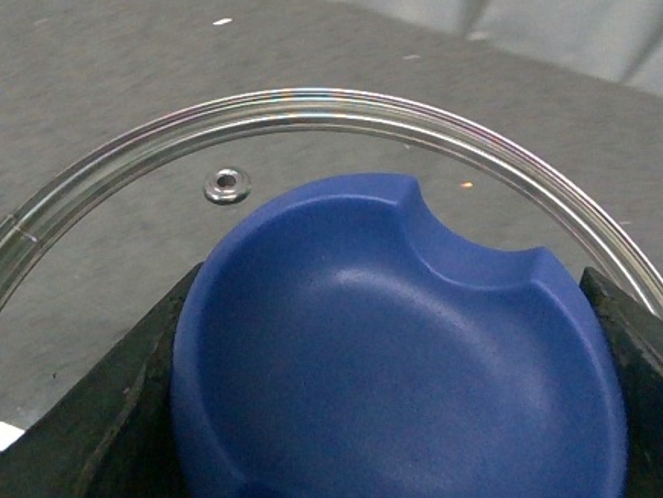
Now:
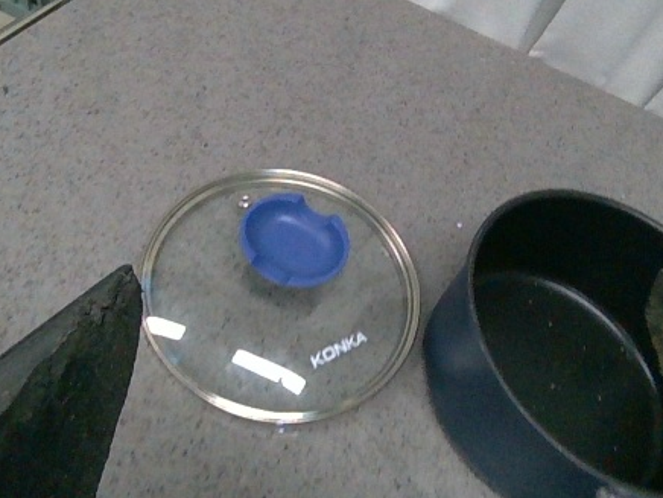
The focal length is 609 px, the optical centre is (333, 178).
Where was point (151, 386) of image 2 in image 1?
out of view
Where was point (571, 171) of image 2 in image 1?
hidden
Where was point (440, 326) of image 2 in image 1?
out of view
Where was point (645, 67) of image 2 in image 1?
[622, 34]
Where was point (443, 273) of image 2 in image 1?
hidden
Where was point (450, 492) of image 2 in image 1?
out of view
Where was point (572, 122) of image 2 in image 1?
[541, 125]
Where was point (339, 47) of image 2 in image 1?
[212, 78]
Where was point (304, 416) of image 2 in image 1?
out of view
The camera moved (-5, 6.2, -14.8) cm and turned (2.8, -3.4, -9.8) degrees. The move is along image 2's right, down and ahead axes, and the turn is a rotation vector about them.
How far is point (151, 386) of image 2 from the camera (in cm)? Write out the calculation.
Same point in image 1: out of view, so can't triangulate
Depth ≈ 31.6 cm
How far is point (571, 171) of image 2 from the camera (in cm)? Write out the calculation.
Same point in image 1: hidden, so can't triangulate
Depth ≈ 50.9 cm
